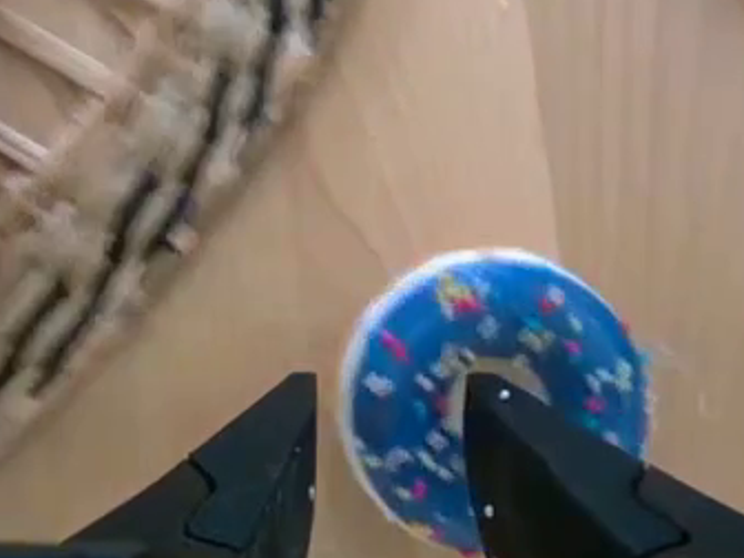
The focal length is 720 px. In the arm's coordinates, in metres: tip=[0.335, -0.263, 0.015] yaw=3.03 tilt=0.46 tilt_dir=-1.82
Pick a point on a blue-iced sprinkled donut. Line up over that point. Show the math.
Blue-iced sprinkled donut: pixel (528, 377)
Where the gripper would land: (389, 409)
Gap right in the picture ≈ 0.020 m
Gap up in the picture ≈ 0.004 m
Picture right, in the arm's axes = (cos(yaw), sin(yaw)) = (cos(3.03), sin(3.03)) = (-0.994, 0.111)
Picture up, in the arm's axes = (-sin(yaw), cos(yaw)) = (-0.111, -0.994)
Move = gap right * picture right + gap up * picture up = 0.020 * (-0.994, 0.111) + 0.004 * (-0.111, -0.994) = (-0.020, -0.002) m
New position = tip + move = (0.335, -0.263) + (-0.020, -0.002) = (0.315, -0.265) m
Distance to move = sqrt((-0.020)^2 + (-0.002)^2) = 0.02010 m
Already lined up (within 0.02 m)? 0.02010 >= 0.02, so no
